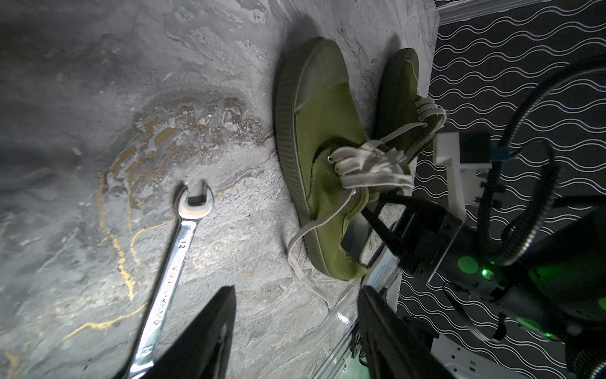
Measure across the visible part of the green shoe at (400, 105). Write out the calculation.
Physical size ~ 14.0 cm
Edges: (384, 72), (422, 150)
Size in pixels = sqrt((422 - 384)**2 + (150 - 72)**2) = 87 px
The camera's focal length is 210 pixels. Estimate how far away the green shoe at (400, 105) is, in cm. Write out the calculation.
Depth = focal length * physical size / size in pixels = 210 * 14.0 / 87 = 33.8 cm
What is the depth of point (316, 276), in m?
0.311
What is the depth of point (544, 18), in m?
0.524
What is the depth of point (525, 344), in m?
0.588
